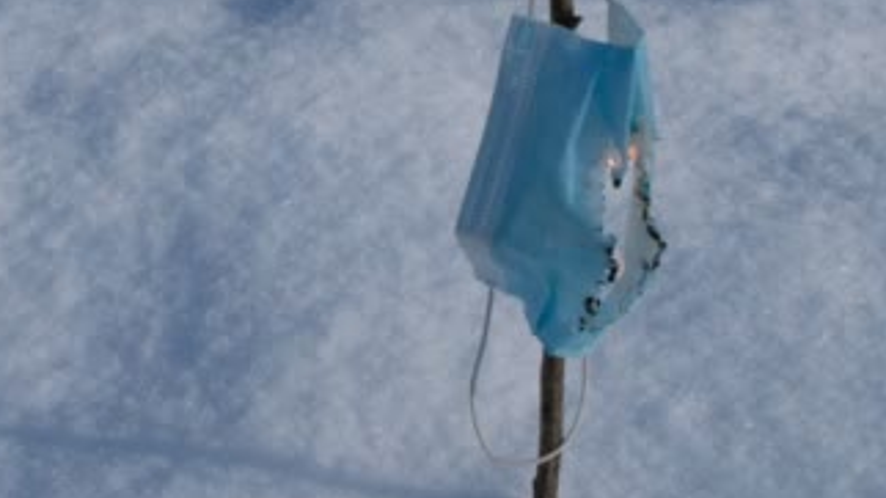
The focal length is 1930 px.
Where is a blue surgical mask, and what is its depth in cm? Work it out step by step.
Position in the image: (565, 180)
Edge pixels: (559, 356), (573, 31)
Size in the image = sqrt((573 - 559)**2 + (356 - 31)**2) = 325 px
True size ~ 15.7 cm
Depth = focal length * true size / size in the image = 1930 * 15.7 / 325 = 93.2 cm
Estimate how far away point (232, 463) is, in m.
1.191
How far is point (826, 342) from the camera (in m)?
1.242
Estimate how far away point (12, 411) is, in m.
1.247
